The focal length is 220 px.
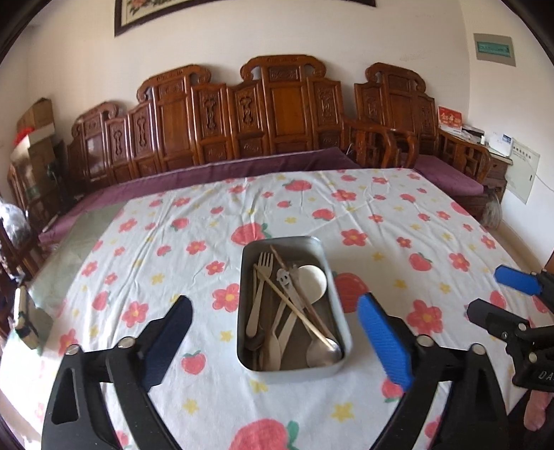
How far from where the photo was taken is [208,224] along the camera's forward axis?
0.491 metres

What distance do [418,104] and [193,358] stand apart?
180.7 cm

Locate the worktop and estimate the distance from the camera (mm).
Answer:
(365, 208), 503 mm

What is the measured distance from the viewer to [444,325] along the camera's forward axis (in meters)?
0.230

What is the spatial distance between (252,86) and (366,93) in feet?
2.388

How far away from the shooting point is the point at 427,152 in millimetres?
1278

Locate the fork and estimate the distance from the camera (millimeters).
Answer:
[261,279], 336 millimeters

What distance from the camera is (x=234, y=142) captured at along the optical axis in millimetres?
1224

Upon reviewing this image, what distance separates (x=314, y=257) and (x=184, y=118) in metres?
1.241

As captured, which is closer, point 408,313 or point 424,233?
point 408,313

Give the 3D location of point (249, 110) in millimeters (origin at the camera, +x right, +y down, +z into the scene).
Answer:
(-164, -685, 1171)

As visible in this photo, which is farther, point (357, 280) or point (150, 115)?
point (150, 115)

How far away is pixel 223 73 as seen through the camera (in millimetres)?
1083

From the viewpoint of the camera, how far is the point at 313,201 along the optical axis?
21.39 inches

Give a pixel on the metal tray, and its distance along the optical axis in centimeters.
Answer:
(335, 314), 25.9 centimeters

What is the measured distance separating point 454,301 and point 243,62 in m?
1.475

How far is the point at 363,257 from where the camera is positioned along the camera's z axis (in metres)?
0.370

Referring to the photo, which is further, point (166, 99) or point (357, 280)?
point (166, 99)

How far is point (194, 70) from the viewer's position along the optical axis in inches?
40.12

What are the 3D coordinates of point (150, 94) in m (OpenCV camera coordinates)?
(-0.809, -0.856, 1.054)
